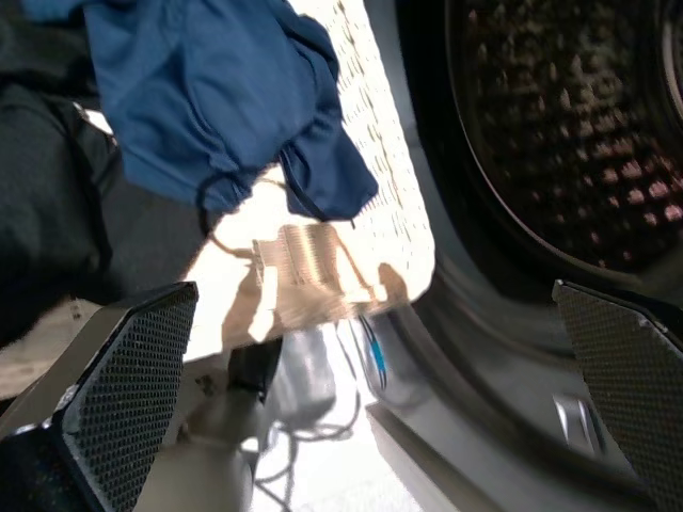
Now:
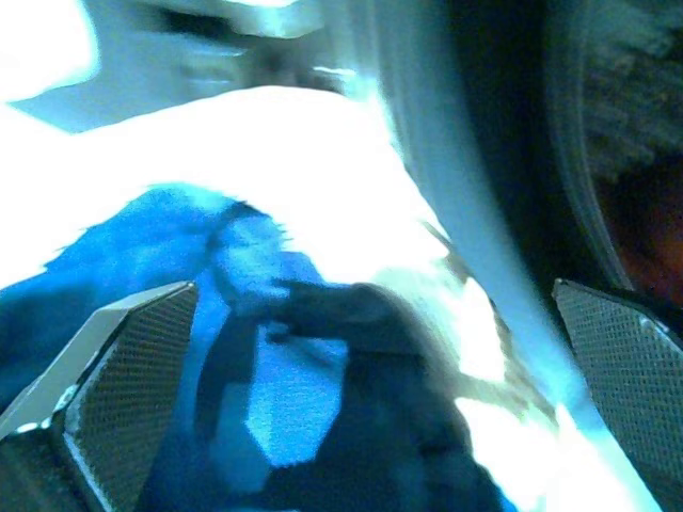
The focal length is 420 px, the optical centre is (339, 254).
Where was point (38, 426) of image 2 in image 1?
on the gripper
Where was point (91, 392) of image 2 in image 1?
on the gripper
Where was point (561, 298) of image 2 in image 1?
on the gripper
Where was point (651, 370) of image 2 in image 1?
on the gripper
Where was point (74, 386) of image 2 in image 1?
on the gripper
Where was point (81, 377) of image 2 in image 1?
on the gripper
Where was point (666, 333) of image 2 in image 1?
on the gripper
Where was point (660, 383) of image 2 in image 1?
on the gripper
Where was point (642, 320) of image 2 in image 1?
on the gripper
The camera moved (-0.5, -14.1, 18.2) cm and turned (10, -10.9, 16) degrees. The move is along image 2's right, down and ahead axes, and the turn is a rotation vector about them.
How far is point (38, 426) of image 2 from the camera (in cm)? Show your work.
In image 1: it moves with the camera, so can't triangulate
Estimated depth ≈ 5.5 cm
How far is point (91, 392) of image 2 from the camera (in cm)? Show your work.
In image 1: it moves with the camera, so can't triangulate
Estimated depth ≈ 6.5 cm
